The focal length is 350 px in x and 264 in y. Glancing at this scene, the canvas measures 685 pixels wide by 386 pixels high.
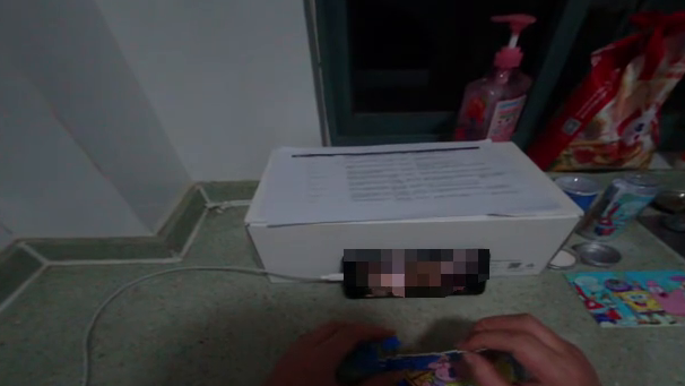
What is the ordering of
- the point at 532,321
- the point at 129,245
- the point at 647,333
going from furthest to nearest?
the point at 129,245 → the point at 647,333 → the point at 532,321

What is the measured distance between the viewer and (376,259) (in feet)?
1.22

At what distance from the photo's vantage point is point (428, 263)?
0.38 metres

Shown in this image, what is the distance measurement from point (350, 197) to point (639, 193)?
0.36m

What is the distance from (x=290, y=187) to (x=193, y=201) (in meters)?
0.22

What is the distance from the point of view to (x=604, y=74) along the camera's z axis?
534mm

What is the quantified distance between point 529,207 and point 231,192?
1.543ft

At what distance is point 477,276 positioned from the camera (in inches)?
15.02

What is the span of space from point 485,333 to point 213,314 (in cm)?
30.1

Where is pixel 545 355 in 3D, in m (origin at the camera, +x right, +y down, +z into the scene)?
(0.135, 0.139, 0.198)

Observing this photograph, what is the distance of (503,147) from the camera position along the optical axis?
0.51 metres

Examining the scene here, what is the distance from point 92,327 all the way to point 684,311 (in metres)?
0.67

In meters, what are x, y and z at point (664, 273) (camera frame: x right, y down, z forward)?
(0.410, 0.129, 0.402)

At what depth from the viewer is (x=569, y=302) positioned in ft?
1.20

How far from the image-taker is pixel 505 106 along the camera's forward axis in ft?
1.77

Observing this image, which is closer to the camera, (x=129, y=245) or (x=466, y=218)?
(x=466, y=218)

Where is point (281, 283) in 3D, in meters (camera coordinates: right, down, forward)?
(-0.078, 0.149, 0.423)

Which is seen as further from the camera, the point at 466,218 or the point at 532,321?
the point at 466,218

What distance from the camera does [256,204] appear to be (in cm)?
39.1

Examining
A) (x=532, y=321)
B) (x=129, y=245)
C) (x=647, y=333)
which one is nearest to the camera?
(x=532, y=321)

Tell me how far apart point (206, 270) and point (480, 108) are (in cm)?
48.1

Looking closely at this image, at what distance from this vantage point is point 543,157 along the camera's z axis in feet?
2.01
